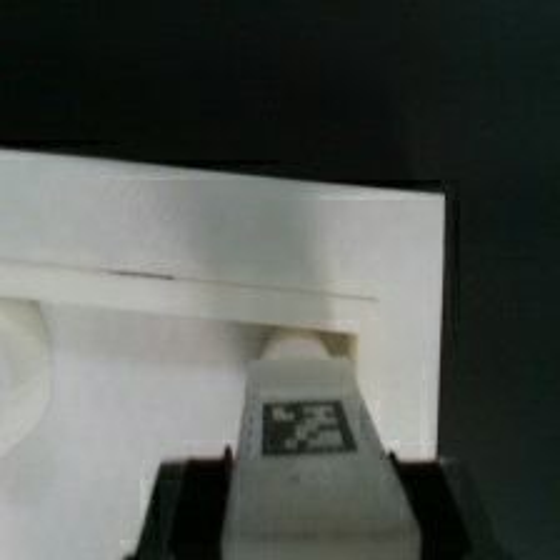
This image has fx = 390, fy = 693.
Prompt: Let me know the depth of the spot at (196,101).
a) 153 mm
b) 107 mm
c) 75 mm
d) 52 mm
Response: a)

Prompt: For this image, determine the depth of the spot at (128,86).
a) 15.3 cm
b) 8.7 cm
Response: a)

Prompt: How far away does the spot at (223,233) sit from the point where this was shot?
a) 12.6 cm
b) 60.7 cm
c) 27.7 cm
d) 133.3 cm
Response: a)

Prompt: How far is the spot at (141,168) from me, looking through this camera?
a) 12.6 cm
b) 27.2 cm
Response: a)

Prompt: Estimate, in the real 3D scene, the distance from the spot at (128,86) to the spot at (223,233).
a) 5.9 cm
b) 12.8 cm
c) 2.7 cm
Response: a)

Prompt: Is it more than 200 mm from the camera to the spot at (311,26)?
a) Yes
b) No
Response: b)

